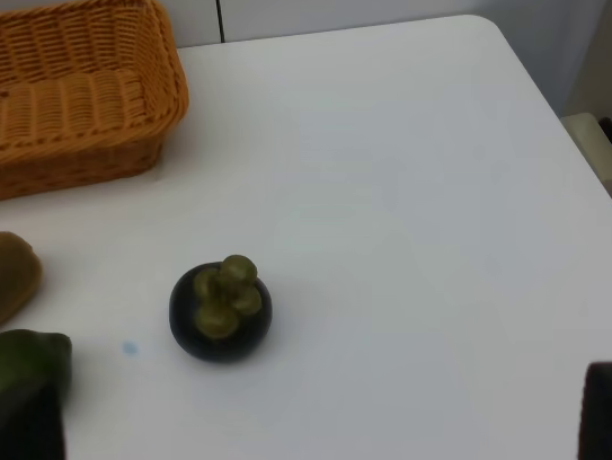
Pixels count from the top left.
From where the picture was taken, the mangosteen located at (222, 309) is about 15.6 in away.
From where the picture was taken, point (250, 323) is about 16.1 in away.
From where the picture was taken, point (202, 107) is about 23.9 in away.
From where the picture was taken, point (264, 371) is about 16.9 in away.
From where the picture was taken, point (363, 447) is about 15.5 in away.
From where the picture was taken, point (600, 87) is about 53.0 in away.
